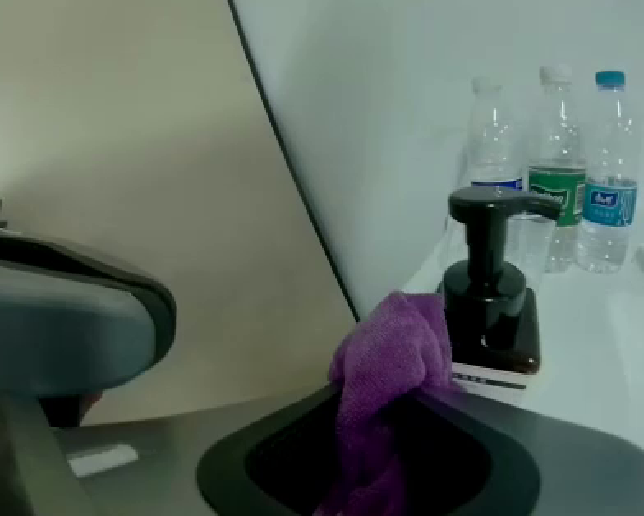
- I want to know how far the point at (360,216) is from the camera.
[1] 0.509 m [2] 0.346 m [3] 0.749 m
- [1]
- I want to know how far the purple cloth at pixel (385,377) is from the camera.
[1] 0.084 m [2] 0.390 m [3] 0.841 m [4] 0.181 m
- [1]
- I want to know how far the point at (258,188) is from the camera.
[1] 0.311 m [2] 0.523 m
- [2]
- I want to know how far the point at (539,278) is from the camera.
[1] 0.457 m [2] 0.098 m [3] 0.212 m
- [3]
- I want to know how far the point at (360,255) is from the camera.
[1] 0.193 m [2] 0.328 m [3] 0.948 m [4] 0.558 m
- [4]
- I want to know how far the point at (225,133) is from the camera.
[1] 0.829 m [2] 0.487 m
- [2]
